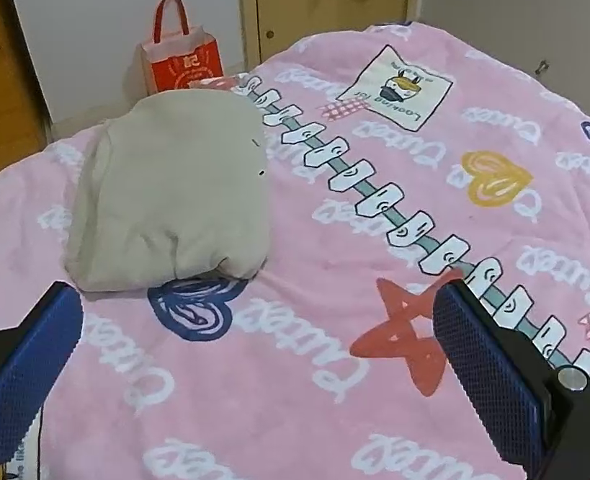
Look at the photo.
Please report the distance between the lens and the spot at pixel (232,226). In cm, please. Just the number.
52.0
Is the spot at pixel (120,16) farther from the camera than the spot at pixel (108,281), or is it the other way around?
spot at pixel (120,16)
What's the depth to the spot at pixel (275,320), in cm? Just the number.
50.9
what is the distance from camera to the spot at pixel (119,81) minus the distance to the spot at pixel (248,397)
In cm, please. Just the number.
103.3
From the camera, how far is the spot at pixel (416,37), in cm? Just the number.
85.6
If you measured straight from the spot at pixel (120,16) to the spot at pixel (275,320) with a ruler, what would you get, in cm? Just the number.
130.4
